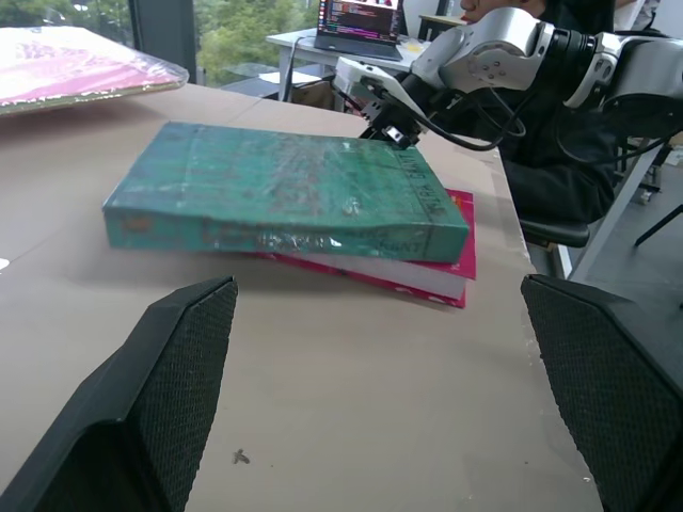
Check the photo: how much farther is pixel (396,94) than pixel (28,326)? In centimetres, please. Tell me briefly.

Estimated 14.5 centimetres.

Check the photo: how much farther is pixel (202,286) than pixel (154,465)? In centimetres, please. Tell me briefly.

Estimated 3.3 centimetres.

Check the photo: how much farther is pixel (287,79) than pixel (16,381)? In centimetres, please. Tell me briefly.

Estimated 92.4 centimetres.

Camera distance of pixel (526,256)? In centimetres, please. Tell me briefly.

About 37.3 centimetres from the camera.

What's the as-the-crow-flies distance from pixel (202,286) to pixel (287,79)? In centimetres, please. Tell me briefly.

The distance is about 114.2 centimetres.

Give me the direct distance from pixel (28,326) to pixel (16,381). In centimetres, please. Tell me briefly.

I'd say 3.8 centimetres.

